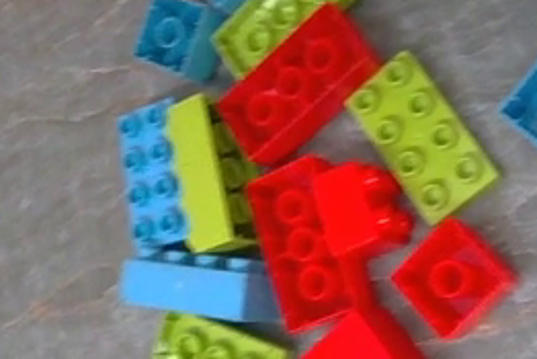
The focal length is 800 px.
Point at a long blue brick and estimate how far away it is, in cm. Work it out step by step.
Pixel: (212, 286)
Opposite edges: (198, 314), (206, 256)
Size in pixels = sqrt((206 - 198)**2 + (314 - 256)**2) = 59 px
Real size ~ 2.4 cm
Depth = focal length * real size / size in pixels = 800 * 2.4 / 59 = 32.5 cm
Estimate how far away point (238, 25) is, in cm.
34.6
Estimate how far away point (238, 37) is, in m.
0.347
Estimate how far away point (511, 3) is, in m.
0.301
